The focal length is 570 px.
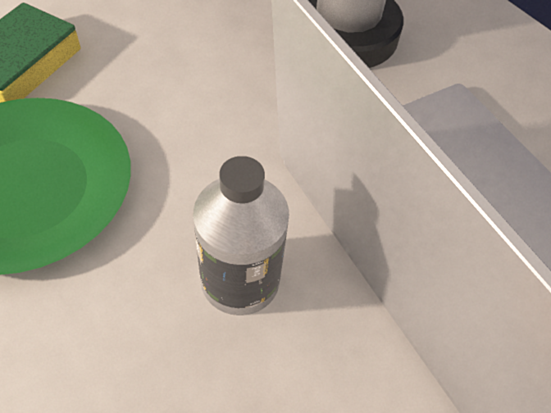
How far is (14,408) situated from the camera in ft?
1.420

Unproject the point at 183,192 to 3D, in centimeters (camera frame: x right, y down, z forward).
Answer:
(-8.9, -1.3, 55.1)

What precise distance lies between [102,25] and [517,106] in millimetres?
490

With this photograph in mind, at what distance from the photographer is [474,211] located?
294 mm

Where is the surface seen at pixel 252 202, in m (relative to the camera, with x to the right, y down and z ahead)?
(-0.016, -0.002, 0.385)

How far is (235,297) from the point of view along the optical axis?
17.88 inches

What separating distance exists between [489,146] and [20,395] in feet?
1.608

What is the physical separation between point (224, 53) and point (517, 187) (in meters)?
0.353

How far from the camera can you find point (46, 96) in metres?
0.610

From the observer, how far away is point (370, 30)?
647 mm

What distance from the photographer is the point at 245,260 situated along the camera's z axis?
1.328ft

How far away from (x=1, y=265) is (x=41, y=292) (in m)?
0.039

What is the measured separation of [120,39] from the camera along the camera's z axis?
0.665 m

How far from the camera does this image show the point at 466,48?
69.3 cm

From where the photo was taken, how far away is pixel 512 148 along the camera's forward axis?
59.1 centimetres

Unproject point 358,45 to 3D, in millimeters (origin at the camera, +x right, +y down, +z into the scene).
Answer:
(92, -178, 632)

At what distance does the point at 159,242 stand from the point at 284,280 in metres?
0.119
